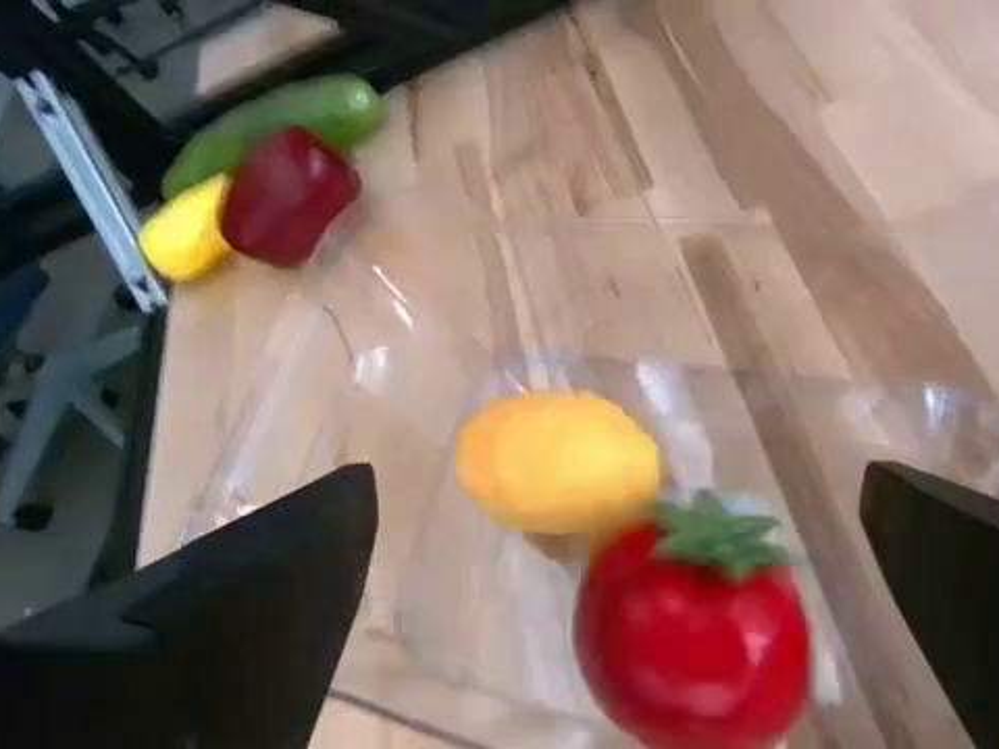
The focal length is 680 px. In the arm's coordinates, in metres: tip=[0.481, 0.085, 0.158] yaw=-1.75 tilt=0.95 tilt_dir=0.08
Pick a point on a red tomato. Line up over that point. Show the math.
Red tomato: pixel (692, 637)
Spot straight below the gripper: (719, 608)
Offset right in the image: about -0.008 m
Offset up in the image: about -0.007 m
Image right, in the arm's axes = (cos(yaw), sin(yaw)) = (cos(-1.75), sin(-1.75)) = (-0.178, -0.984)
Image up, in the arm's axes = (-sin(yaw), cos(yaw)) = (0.984, -0.178)
Move = offset right * image right + offset up * image up = -0.008 * (-0.178, -0.984) + (-0.007) * (0.984, -0.178) = (-0.005, 0.009) m
New position = tip + move = (0.481, 0.085) + (-0.005, 0.009) = (0.476, 0.094) m
Length of the move = sqrt((-0.005)^2 + 0.009^2) = 0.010 m
Already lined up (within 0.02 m)? 0.010 < 0.02, so yes
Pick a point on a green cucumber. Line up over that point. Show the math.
Green cucumber: pixel (331, 105)
Spot straight below the gripper: (719, 608)
Offset right in the image: about -0.216 m
Offset up in the image: about 0.339 m
Image right, in the arm's axes = (cos(yaw), sin(yaw)) = (cos(-1.75), sin(-1.75)) = (-0.178, -0.984)
Image up, in the arm's axes = (-sin(yaw), cos(yaw)) = (0.984, -0.178)
Move = offset right * image right + offset up * image up = -0.216 * (-0.178, -0.984) + 0.339 * (0.984, -0.178) = (0.372, 0.152) m
New position = tip + move = (0.481, 0.085) + (0.372, 0.152) = (0.853, 0.237) m
Length of the move = sqrt(0.372^2 + 0.152^2) = 0.402 m
Already lined up (within 0.02 m)? 0.402 >= 0.02, so no
